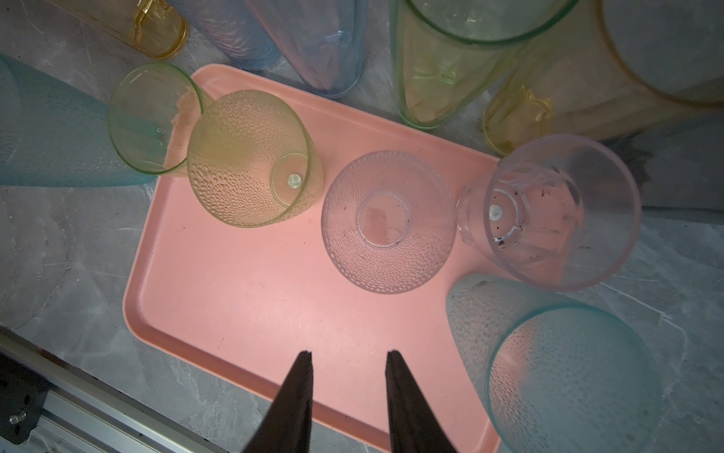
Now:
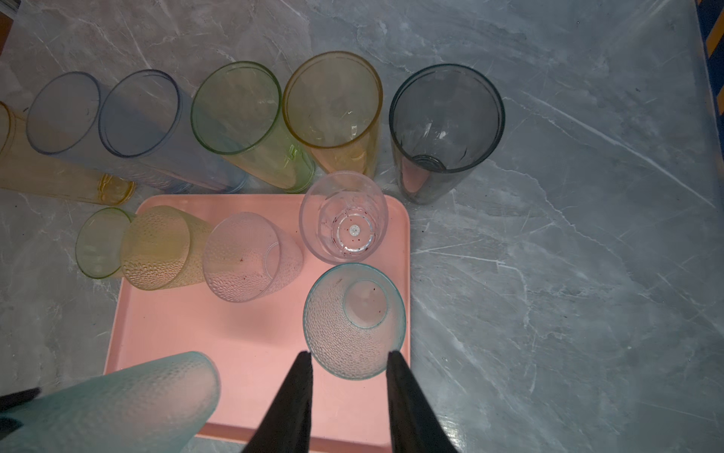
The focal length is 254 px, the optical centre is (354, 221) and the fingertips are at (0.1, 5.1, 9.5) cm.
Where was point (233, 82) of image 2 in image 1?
out of view
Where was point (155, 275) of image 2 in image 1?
[228, 195]
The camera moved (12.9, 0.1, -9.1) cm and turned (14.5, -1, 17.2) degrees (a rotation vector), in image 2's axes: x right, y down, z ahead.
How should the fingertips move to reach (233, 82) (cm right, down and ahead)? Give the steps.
In image 1: out of view, so can't triangulate
Depth by eye ≈ 23.3 cm
Right of the camera ≈ -11.1 cm
Down from the camera ≈ -11.9 cm
Offset = (right, down, depth) − fingertips = (-11.1, -11.9, 23.3) − (0.1, 5.1, 9.5) = (-11.2, -17.0, 13.8) cm
Between the fingers? no
